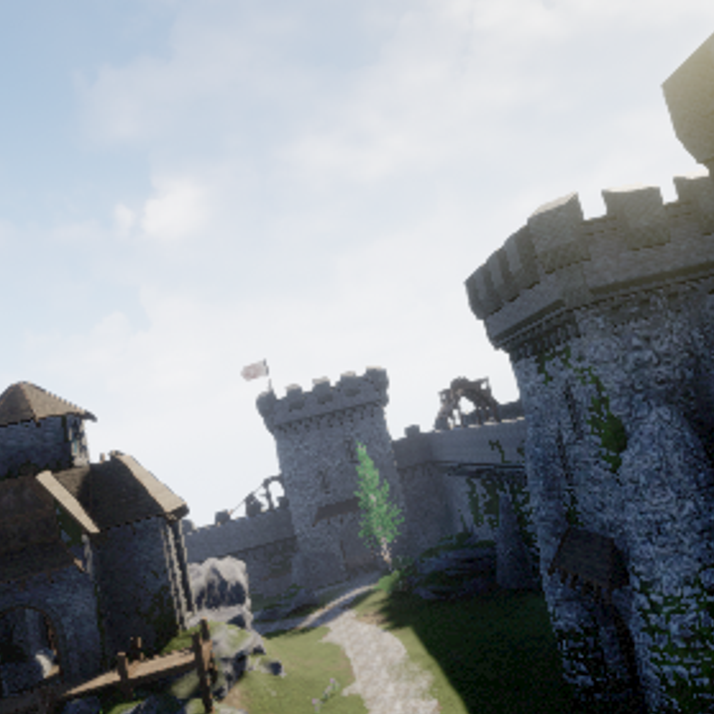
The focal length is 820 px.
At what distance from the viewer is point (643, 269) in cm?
2487

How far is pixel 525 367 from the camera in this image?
32.6m

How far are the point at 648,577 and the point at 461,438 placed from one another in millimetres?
37582

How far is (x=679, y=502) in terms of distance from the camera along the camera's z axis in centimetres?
2370

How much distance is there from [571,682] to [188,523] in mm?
54019

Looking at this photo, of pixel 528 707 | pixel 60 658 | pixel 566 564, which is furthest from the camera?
pixel 60 658

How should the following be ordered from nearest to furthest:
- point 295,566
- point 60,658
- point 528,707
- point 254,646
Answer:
1. point 528,707
2. point 60,658
3. point 254,646
4. point 295,566

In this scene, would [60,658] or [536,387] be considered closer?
[536,387]

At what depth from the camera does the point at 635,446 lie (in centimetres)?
2444

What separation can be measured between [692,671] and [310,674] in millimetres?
24995

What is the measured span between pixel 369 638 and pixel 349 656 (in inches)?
133

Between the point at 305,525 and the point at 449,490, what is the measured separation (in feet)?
43.0

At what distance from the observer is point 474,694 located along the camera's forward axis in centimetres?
3503

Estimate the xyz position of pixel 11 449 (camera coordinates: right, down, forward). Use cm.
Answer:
(-1651, 423, 4196)

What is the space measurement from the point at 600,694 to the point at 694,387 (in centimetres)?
1294

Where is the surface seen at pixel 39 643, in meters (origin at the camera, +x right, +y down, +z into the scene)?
(-17.03, 15.37, 48.21)

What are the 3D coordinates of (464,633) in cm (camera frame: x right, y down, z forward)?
(600, 1461, 4521)

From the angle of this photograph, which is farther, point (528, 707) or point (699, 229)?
point (528, 707)

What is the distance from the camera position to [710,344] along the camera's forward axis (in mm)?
33220

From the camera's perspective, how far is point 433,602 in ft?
179

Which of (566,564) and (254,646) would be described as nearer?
(566,564)

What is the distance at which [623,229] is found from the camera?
24.9 metres

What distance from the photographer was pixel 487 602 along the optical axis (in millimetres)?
50635
